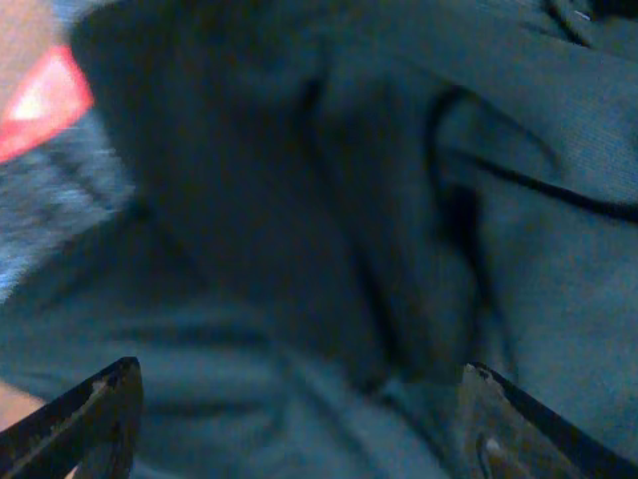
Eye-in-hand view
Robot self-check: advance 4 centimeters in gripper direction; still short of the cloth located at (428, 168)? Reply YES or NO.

YES

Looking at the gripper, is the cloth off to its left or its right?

The answer is right.

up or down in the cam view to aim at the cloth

It has to go up to point at the cloth.

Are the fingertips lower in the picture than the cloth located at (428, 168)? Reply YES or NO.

YES.

